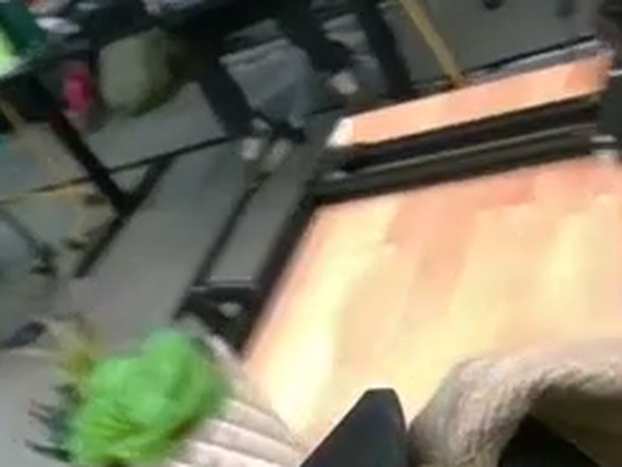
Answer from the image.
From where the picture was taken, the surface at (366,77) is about 3.18 meters away.
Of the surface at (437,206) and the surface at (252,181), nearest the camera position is the surface at (437,206).
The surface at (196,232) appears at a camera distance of 3.15 meters.
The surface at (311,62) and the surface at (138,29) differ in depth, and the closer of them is the surface at (138,29).
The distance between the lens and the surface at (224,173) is 3.45 meters.
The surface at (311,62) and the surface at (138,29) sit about 0.87 meters from each other.
